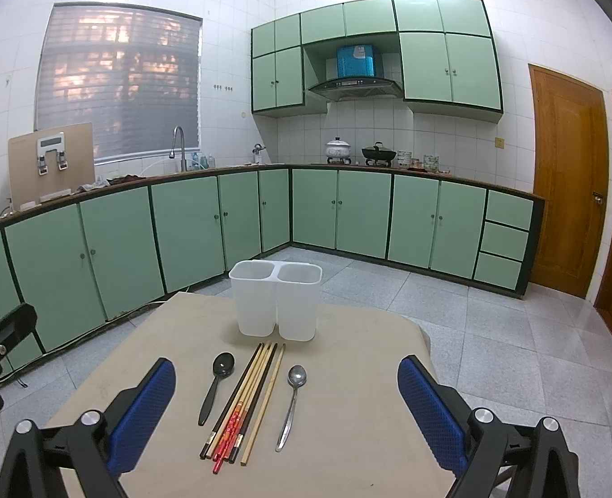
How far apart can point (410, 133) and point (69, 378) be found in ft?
10.032

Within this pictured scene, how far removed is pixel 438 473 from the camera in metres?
0.209

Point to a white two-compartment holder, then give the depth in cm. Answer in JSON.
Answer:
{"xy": [275, 301], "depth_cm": 45.6}

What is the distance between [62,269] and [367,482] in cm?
148.4

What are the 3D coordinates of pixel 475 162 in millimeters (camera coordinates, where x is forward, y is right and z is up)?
(2039, 1512, 801)

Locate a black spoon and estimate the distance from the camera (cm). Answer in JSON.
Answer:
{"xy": [223, 365], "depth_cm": 38.7}

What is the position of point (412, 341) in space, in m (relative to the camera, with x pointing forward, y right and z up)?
(0.466, 0.200, -0.166)

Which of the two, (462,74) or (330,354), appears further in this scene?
(462,74)

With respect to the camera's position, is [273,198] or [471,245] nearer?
[471,245]

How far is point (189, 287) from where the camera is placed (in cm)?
173.4

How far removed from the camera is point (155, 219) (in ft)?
4.672

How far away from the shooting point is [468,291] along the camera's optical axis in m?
1.774

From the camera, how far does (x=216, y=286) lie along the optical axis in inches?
71.18

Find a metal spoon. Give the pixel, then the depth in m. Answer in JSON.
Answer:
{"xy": [292, 405], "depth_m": 0.327}

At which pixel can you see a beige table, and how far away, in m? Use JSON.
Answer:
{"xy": [332, 491], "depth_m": 0.205}

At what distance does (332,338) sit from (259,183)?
1.839 m

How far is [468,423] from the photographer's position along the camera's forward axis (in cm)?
6.1

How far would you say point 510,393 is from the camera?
841 millimetres

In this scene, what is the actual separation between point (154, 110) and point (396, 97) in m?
2.117

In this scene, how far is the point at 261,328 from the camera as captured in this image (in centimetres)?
47.2

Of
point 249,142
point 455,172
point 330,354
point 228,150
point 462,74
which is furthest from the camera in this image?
point 249,142
